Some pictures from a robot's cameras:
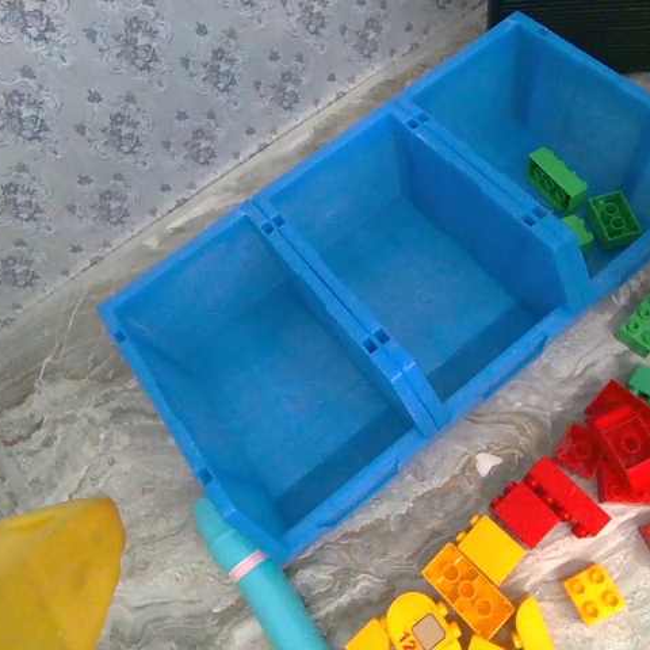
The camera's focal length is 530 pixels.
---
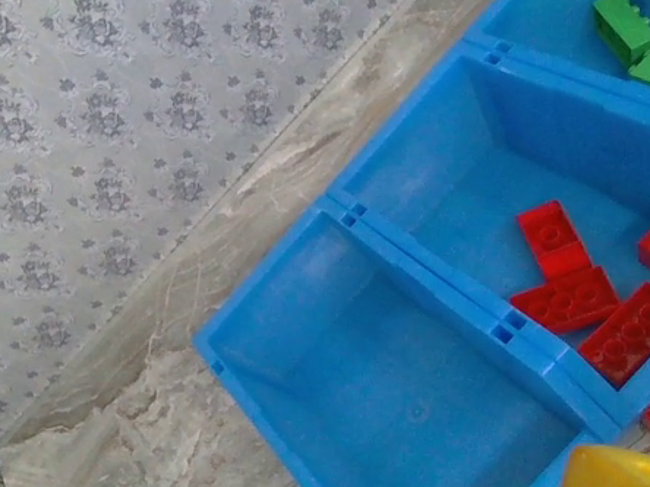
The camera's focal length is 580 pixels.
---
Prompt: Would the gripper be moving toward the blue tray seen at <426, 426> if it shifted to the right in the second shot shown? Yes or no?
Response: yes

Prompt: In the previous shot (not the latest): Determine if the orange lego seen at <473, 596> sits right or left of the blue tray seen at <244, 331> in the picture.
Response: right

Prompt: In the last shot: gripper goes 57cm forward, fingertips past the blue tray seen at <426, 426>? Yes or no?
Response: yes

